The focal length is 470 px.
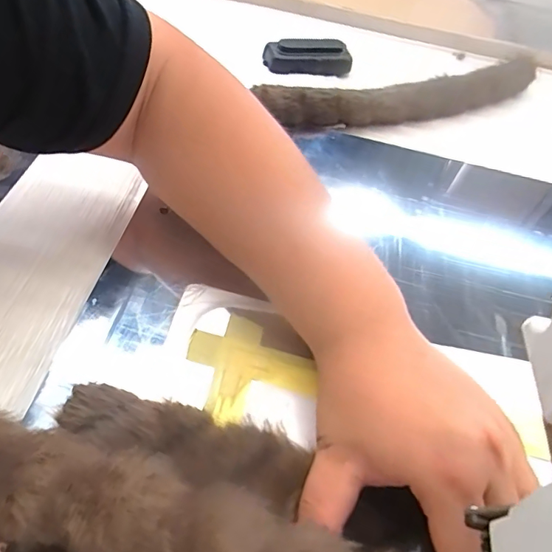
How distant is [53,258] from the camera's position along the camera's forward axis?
1.156ft

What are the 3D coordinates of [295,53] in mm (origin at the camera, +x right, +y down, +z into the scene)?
(21, -271, 563)

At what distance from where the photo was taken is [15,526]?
0.634 ft

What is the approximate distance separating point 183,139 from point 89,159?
0.513 feet

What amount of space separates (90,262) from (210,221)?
4.34 inches

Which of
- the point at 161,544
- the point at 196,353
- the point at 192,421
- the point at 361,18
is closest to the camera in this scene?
the point at 161,544

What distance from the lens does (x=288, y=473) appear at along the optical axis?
0.26m

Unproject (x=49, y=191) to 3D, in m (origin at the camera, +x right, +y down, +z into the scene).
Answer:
(-0.202, -0.075, 0.389)

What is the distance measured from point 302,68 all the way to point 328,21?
0.18 meters

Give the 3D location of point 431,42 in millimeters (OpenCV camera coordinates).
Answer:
(214, -330, 676)

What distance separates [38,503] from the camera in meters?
0.20

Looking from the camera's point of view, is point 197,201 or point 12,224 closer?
point 197,201

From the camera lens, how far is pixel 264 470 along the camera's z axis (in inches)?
10.09

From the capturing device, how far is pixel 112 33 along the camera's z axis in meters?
0.27

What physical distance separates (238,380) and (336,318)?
0.245 feet

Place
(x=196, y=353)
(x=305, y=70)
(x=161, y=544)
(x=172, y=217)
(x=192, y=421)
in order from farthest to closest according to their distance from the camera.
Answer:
(x=305, y=70)
(x=172, y=217)
(x=196, y=353)
(x=192, y=421)
(x=161, y=544)

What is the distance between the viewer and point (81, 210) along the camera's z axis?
0.39 m

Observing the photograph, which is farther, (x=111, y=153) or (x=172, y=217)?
(x=172, y=217)

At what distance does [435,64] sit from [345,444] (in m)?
0.63

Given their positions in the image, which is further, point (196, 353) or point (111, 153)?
point (111, 153)

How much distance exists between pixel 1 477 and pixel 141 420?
7.6 cm

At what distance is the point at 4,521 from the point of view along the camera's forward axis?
19.4 cm

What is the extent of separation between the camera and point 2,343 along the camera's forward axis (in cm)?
30.0
